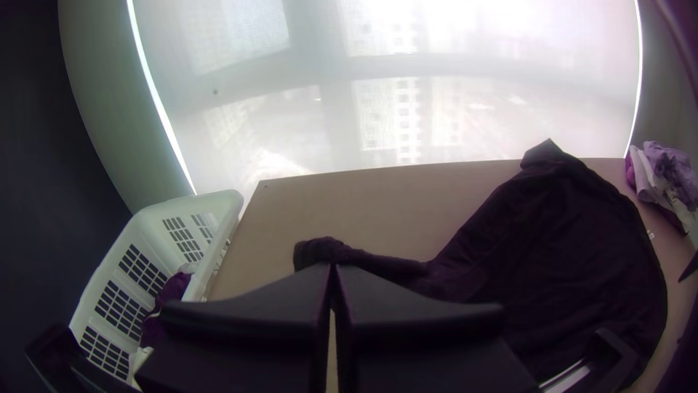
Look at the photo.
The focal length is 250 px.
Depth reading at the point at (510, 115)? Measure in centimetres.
58.2
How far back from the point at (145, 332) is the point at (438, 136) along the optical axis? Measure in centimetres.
20.7
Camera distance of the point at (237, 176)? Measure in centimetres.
79.7
